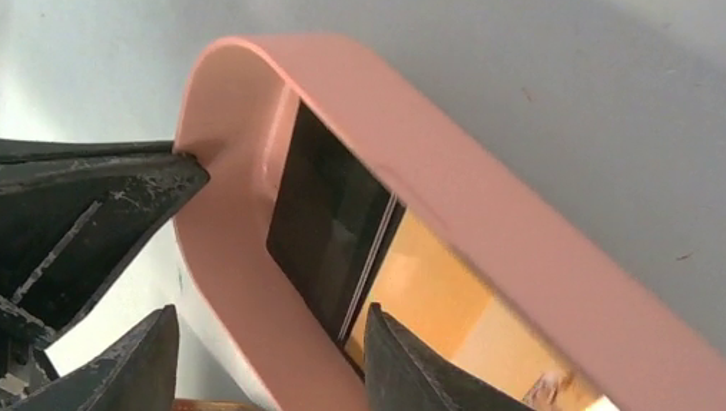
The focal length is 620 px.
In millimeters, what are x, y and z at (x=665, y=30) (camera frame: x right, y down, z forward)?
(71, -41, 162)

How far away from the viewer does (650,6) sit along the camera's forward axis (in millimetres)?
164

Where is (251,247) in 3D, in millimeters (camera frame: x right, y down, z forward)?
(-44, 16, 238)

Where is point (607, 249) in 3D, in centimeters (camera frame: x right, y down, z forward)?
(6.5, 1.2, 17.6)

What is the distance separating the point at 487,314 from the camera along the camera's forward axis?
17.7 centimetres

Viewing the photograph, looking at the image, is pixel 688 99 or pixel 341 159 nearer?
pixel 688 99

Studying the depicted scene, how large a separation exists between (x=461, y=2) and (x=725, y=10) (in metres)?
0.066

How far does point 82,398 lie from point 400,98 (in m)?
0.112

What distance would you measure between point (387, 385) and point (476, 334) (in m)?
0.065

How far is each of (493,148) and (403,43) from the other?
45 millimetres

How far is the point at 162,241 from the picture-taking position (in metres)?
0.300

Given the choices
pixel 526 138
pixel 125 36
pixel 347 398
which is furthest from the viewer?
pixel 125 36

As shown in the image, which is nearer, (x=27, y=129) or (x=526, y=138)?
(x=526, y=138)

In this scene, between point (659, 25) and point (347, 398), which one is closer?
point (659, 25)

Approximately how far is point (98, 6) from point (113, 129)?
0.061 metres

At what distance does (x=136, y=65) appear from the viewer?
0.291m

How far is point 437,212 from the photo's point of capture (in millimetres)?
137

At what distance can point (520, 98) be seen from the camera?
185mm

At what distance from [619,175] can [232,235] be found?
135 millimetres

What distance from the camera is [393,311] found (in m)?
0.200

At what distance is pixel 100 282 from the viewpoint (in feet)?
0.696

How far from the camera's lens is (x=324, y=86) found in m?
0.159

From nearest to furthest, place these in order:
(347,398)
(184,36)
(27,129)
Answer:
(347,398) → (184,36) → (27,129)
